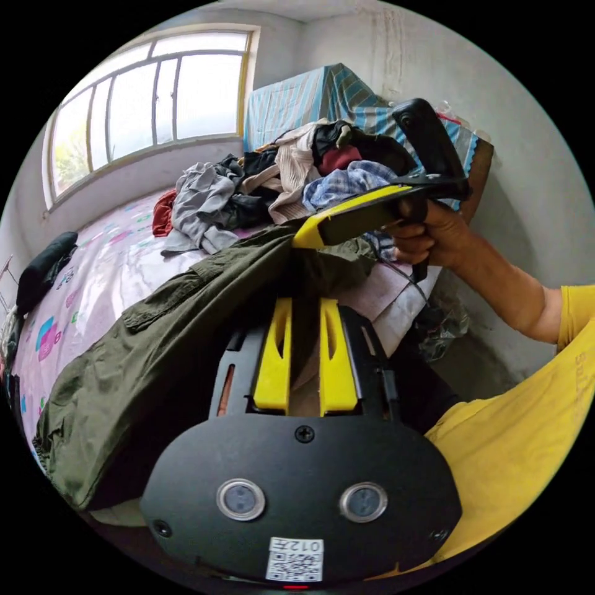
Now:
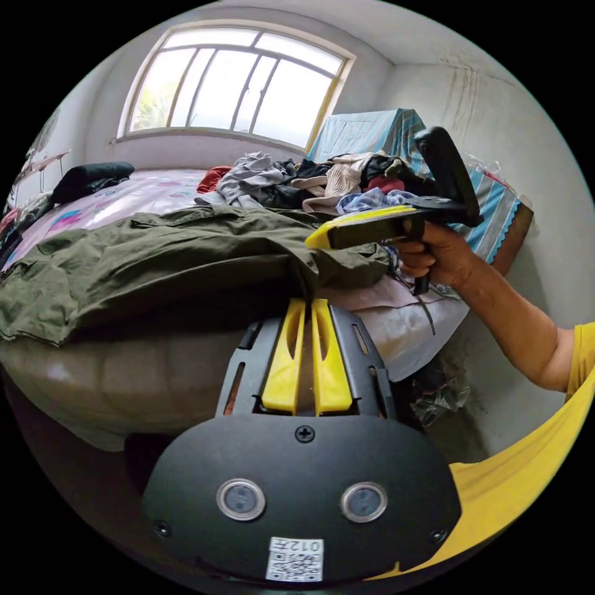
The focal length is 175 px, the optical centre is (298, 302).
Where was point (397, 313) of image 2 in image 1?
[397, 307]
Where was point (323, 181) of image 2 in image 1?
[275, 171]
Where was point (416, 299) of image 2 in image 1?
[409, 281]
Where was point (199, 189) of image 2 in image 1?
[155, 233]
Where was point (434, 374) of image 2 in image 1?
[431, 313]
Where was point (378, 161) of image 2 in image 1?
[324, 132]
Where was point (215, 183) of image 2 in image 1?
[168, 218]
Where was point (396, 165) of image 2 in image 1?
[346, 132]
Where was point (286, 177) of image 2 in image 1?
[236, 180]
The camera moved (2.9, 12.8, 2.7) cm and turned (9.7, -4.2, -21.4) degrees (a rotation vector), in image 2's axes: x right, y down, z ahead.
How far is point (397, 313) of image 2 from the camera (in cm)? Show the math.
In image 1: (397, 307)
Lens distortion: too large to triangulate
Depth ≈ 28.9 cm
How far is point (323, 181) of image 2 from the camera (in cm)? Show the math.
In image 1: (275, 171)
Lens distortion: too large to triangulate
Depth ≈ 76.6 cm
